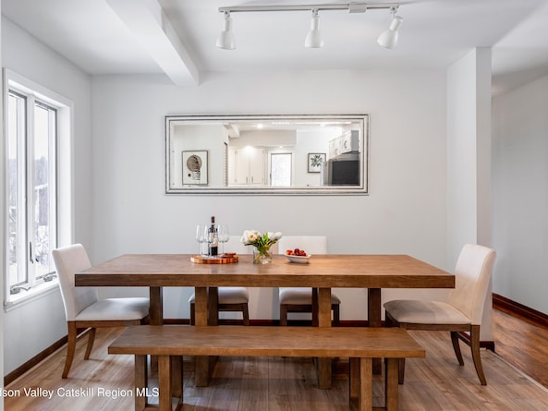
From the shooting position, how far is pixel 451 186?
12.1ft

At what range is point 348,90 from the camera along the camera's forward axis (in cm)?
381

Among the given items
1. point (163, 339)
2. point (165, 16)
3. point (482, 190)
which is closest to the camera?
point (163, 339)

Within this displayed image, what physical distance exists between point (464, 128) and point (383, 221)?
1.10 m

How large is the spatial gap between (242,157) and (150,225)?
45.2 inches

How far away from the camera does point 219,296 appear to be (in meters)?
3.08

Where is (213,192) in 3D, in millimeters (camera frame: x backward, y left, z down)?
(-3846, 595, -128)

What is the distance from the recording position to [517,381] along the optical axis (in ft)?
8.68

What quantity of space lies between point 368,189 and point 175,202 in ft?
6.28

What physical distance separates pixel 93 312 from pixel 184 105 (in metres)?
2.12

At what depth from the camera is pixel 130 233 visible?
3.87m

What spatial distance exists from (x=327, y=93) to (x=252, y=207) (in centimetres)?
134

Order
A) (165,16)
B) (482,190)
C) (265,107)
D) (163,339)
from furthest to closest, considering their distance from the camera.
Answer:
(265,107) > (482,190) > (165,16) > (163,339)

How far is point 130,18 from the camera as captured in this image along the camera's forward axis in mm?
2359

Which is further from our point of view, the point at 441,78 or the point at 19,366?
the point at 441,78

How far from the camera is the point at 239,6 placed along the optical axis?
2.49 m

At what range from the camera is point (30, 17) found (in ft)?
8.71

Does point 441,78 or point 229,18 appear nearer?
point 229,18

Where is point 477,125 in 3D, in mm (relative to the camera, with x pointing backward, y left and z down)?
(-3263, -1713, -678)

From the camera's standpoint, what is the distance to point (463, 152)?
11.4 feet

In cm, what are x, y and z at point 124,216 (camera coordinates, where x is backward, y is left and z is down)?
(-388, 149, 11)

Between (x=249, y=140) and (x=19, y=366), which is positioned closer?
(x=19, y=366)

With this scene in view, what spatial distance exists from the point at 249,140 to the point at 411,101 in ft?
5.36
